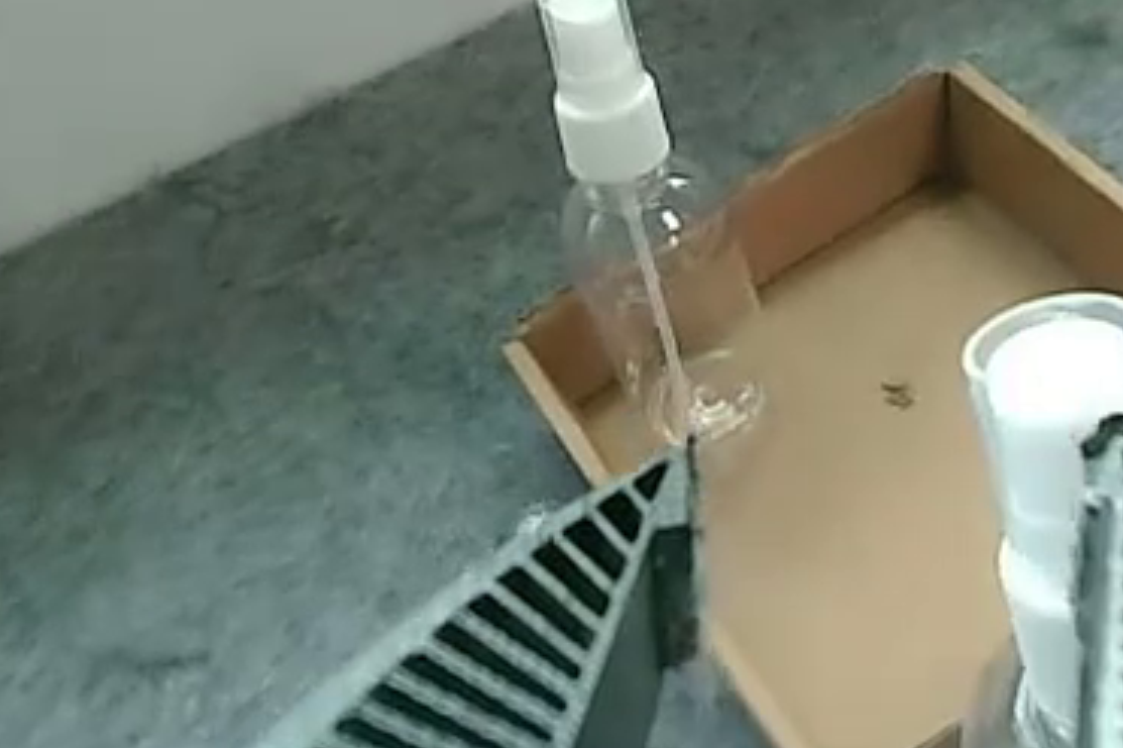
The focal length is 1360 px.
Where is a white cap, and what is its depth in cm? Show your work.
Pixel: (609, 119)
Endpoints: (559, 87), (642, 66)
Size in pixels = sqrt((642 - 559)**2 + (87 - 66)**2) = 86 px
Physical size ~ 1.8 cm
Depth = focal length * physical size / size in pixels = 1360 * 1.8 / 86 = 28.5 cm
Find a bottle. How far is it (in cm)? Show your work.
Pixel: (658, 261)
Endpoints: (564, 239), (704, 182)
Size in pixels = sqrt((704 - 564)**2 + (239 - 182)**2) = 151 px
Physical size ~ 3.6 cm
Depth = focal length * physical size / size in pixels = 1360 * 3.6 / 151 = 32.4 cm
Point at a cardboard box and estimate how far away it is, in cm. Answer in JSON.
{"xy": [933, 210], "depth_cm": 41.4}
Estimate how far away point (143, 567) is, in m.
0.390
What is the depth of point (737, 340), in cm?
35.3
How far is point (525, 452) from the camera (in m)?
0.390
